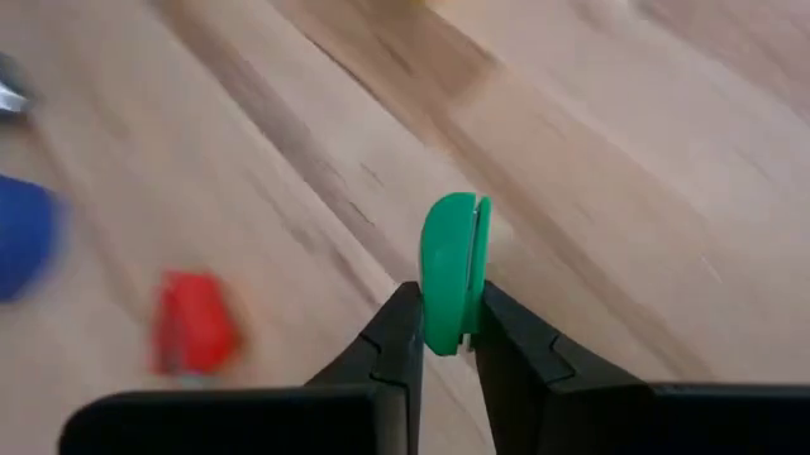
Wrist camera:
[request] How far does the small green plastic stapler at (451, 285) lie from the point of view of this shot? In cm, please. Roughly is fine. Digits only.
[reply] 10
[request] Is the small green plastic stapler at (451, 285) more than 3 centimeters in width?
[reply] No.
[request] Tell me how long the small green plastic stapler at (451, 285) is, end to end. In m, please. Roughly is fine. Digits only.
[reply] 0.04
